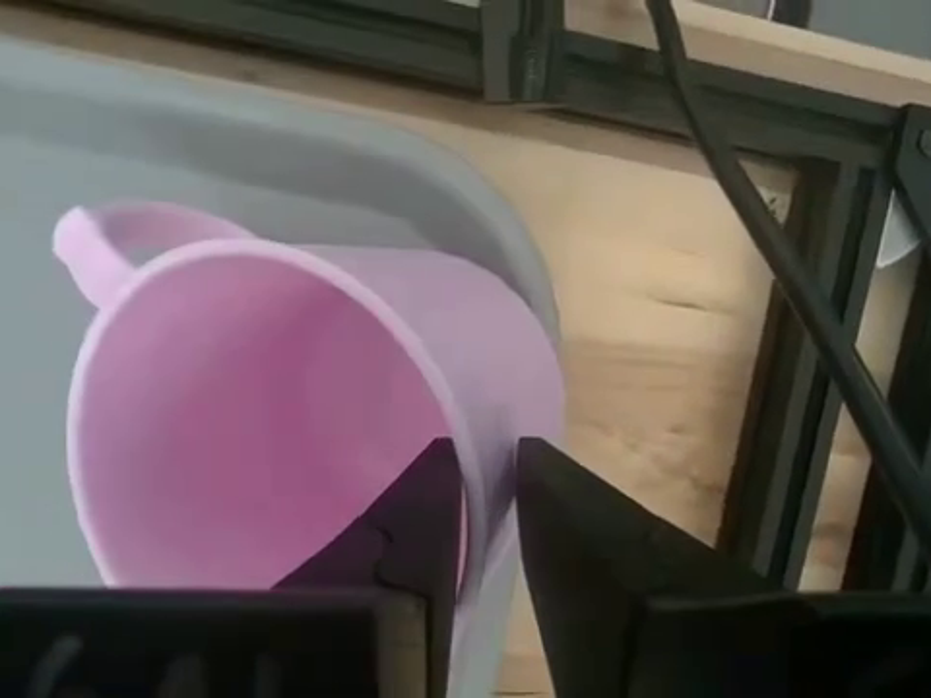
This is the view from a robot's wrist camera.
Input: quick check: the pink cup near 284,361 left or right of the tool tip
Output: left
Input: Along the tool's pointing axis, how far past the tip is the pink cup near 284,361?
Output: Around 4.8 cm forward.
